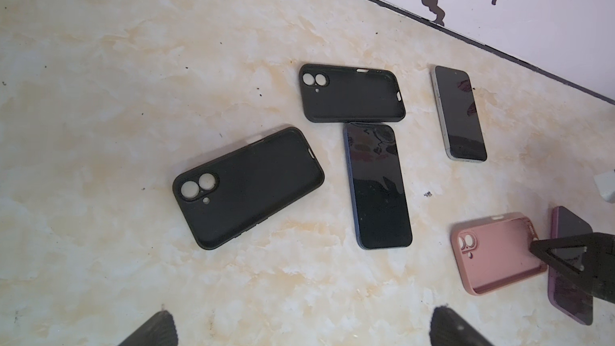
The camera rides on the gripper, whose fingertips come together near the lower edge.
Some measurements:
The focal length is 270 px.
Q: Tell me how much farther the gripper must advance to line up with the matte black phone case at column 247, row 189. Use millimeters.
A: About 183 mm.
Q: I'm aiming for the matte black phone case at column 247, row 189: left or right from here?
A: Left.
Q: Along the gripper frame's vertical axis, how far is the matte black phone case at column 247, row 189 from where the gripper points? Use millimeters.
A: 50 mm down.
